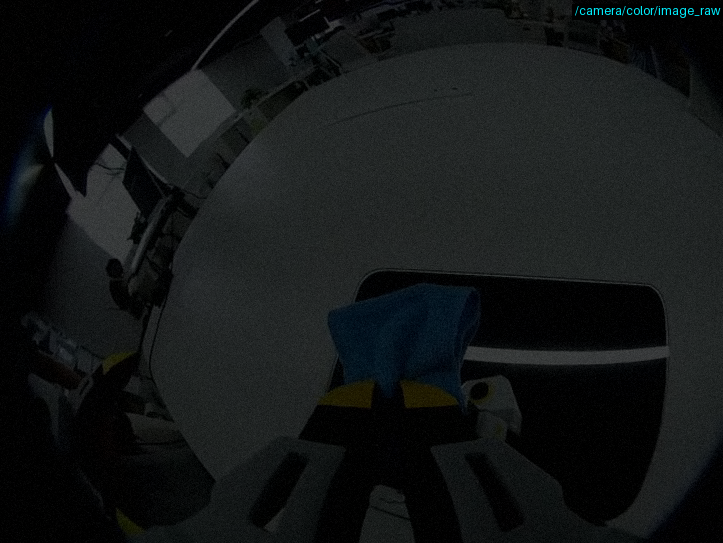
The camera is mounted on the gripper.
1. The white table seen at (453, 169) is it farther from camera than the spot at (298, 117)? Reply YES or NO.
NO
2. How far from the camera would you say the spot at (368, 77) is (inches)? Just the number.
19.9
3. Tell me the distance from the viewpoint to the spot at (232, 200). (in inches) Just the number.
16.5
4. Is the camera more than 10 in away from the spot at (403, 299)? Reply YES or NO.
NO
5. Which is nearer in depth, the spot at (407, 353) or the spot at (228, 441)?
spot at (407, 353)
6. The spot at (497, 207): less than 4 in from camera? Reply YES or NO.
NO
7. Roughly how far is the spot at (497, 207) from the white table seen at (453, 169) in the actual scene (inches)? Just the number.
2.5
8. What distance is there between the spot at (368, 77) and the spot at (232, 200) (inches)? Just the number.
19.8
